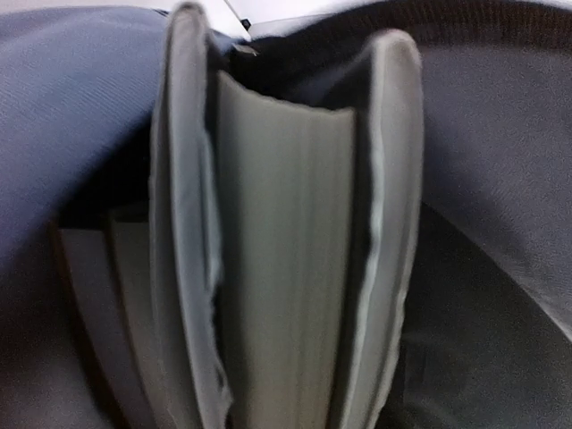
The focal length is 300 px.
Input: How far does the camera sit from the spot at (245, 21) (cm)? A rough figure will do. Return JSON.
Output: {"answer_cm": 58}
